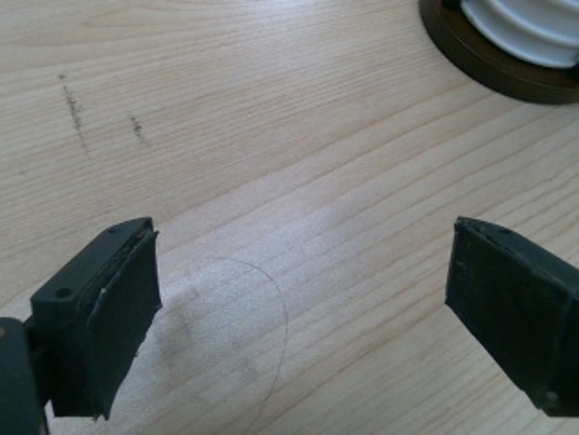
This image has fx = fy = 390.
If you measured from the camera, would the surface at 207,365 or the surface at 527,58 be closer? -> The surface at 207,365
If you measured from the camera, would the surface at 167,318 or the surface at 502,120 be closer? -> The surface at 167,318
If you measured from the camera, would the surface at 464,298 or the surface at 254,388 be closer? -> The surface at 464,298
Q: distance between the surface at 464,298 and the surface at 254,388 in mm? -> Around 69 mm
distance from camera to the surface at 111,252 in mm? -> Around 75 mm
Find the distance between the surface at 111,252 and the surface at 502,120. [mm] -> Around 175 mm
